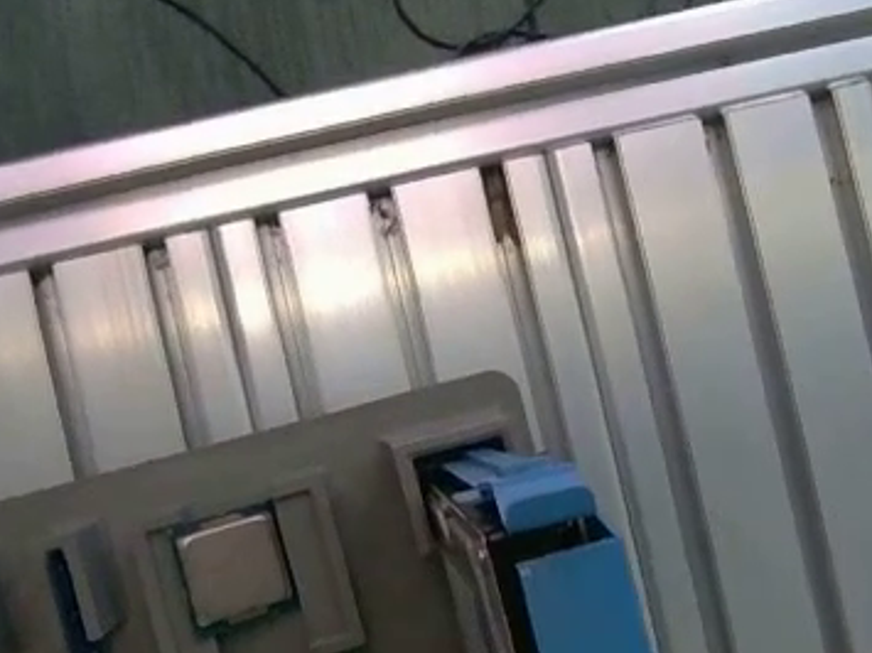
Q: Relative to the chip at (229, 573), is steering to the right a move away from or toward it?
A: away from
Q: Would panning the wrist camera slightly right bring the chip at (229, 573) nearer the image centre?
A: no
